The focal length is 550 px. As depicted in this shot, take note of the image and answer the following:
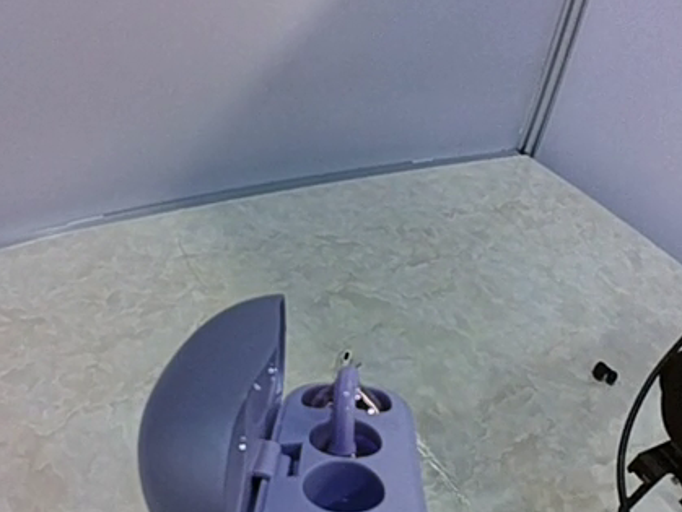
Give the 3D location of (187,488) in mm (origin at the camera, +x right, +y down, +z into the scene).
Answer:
(-19, 29, 63)

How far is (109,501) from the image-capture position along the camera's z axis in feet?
1.076

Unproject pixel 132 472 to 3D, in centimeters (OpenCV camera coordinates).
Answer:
(-14.7, 15.1, 35.0)

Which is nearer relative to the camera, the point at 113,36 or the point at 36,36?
the point at 36,36

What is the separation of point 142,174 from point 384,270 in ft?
0.983

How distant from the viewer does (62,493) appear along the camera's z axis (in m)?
0.323

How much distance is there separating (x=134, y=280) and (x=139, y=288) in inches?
0.55

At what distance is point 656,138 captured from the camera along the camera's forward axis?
81.8cm

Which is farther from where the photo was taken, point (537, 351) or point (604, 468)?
point (537, 351)

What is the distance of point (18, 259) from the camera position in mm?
502

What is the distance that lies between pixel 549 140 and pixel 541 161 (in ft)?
0.159

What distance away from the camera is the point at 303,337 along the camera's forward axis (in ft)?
1.625

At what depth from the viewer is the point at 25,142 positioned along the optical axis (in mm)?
504

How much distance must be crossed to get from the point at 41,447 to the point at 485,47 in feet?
2.624

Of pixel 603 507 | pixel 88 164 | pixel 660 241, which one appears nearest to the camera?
pixel 603 507

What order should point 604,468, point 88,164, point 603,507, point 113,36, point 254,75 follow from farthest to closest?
point 254,75
point 88,164
point 113,36
point 604,468
point 603,507

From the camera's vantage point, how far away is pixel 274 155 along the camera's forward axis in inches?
27.99

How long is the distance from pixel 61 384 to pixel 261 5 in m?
0.442

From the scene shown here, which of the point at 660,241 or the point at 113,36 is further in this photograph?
the point at 660,241

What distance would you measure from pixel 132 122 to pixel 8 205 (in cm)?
16.5

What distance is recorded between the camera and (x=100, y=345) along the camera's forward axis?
439 mm

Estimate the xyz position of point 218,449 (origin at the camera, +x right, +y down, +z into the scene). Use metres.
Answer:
(-0.015, 0.024, 0.065)

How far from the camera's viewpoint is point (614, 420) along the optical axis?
472 mm
